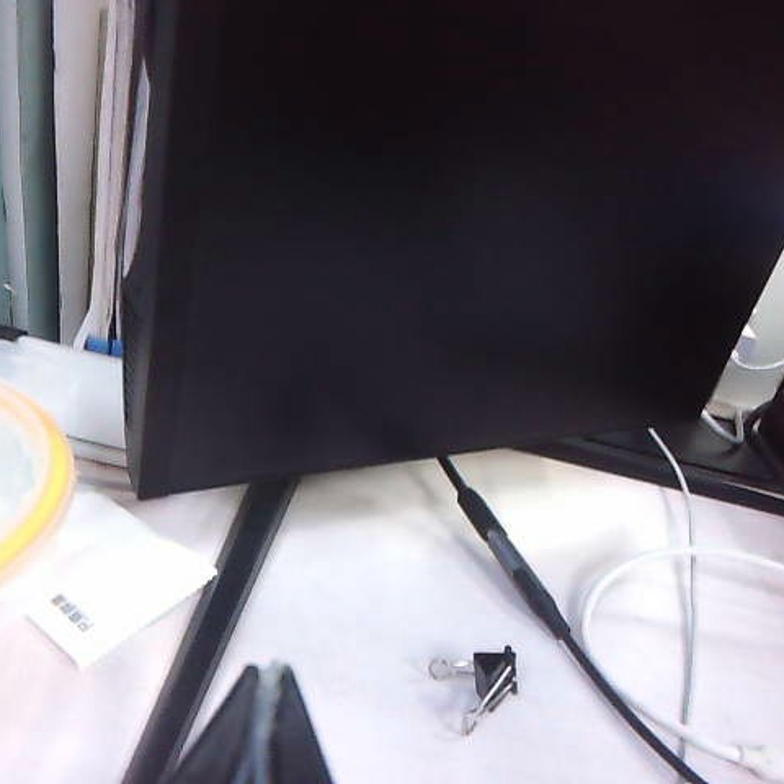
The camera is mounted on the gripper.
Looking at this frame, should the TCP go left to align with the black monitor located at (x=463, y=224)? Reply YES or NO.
NO
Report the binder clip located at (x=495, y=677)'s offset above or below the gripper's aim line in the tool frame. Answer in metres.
0.166 m down
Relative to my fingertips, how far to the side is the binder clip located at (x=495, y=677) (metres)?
0.069 m right
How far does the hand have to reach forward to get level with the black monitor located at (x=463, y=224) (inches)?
9.4 in
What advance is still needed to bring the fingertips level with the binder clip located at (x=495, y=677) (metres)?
0.143 m
